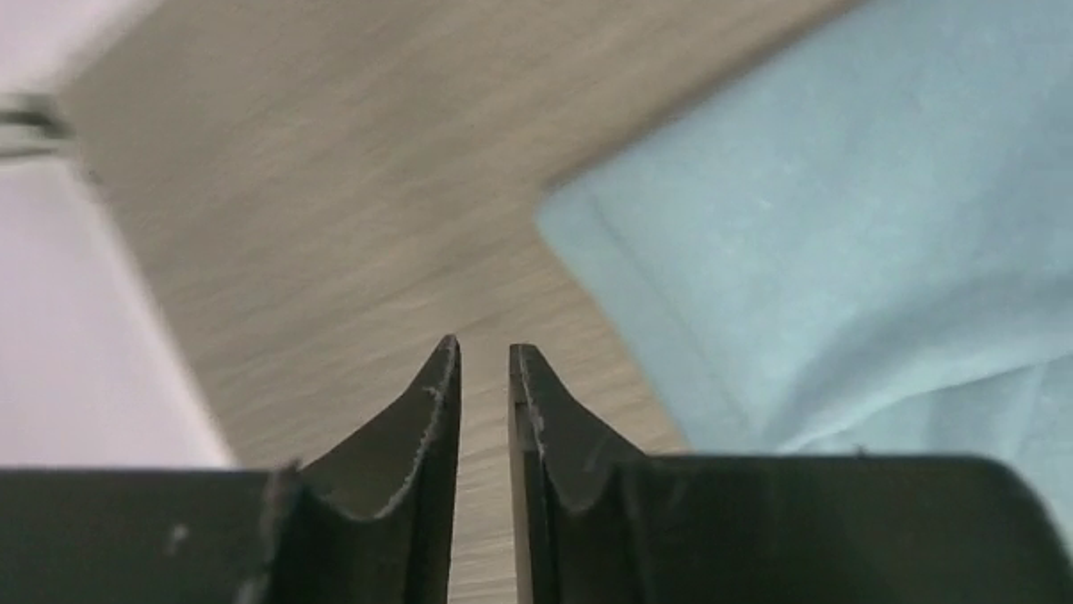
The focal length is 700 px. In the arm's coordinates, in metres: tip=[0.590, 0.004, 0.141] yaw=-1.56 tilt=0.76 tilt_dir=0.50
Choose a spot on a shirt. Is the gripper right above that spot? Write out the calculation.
Shirt: at (860, 189)
Going straight down, the gripper lands at: (623, 249)
Error right in the image ≈ 0.075 m
Error up in the image ≈ 0.025 m
Image right, in the arm's axes = (cos(yaw), sin(yaw)) = (cos(-1.56), sin(-1.56)) = (0.011, -1.000)
Image up, in the arm's axes = (-sin(yaw), cos(yaw)) = (1.000, 0.011)
Move = error right · image right + error up · image up = 0.075 · (0.011, -1.000) + 0.025 · (1.000, 0.011) = (0.026, -0.075) m
Target = tip + move = (0.590, 0.004) + (0.026, -0.075) = (0.616, -0.071) m
Distance to move = √(0.026² + (-0.075)²) = 0.079 m
Lined up (within 0.02 m)? 0.079 ≥ 0.02, so no
